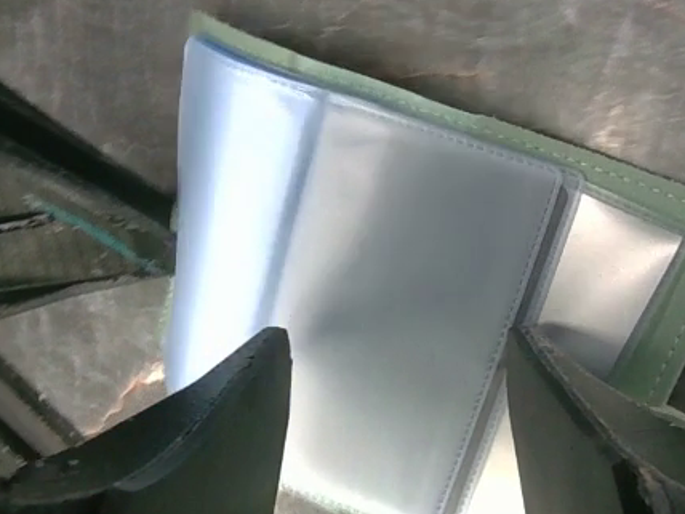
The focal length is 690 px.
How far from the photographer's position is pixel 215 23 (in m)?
0.20

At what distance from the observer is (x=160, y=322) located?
23.6cm

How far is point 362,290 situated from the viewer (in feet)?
0.55

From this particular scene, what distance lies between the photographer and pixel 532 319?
148 mm

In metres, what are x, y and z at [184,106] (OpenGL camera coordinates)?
(-0.043, 0.042, -0.197)

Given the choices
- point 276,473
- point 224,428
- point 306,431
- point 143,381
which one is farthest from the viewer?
point 143,381

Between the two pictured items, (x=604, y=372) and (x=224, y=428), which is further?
(x=604, y=372)

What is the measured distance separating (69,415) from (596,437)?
0.24m

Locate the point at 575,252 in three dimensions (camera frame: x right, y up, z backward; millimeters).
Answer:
(49, 1, -141)

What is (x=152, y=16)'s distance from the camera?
22.4cm

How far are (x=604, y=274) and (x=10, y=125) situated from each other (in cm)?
15.6

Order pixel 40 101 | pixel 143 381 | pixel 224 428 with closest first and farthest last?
pixel 224 428 < pixel 143 381 < pixel 40 101

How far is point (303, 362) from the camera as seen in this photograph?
0.586 ft

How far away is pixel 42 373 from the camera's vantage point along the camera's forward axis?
287 mm

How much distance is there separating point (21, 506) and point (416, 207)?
120mm

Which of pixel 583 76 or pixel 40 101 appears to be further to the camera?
pixel 40 101

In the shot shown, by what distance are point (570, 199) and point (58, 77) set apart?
0.20 metres

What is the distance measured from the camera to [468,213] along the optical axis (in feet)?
0.50

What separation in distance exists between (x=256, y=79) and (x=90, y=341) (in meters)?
0.14

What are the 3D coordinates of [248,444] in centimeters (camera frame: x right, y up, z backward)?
(-1.4, -2.9, -10.8)

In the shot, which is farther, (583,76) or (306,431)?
(306,431)

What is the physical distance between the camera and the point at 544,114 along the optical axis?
0.15 meters

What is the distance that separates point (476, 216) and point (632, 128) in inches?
1.47
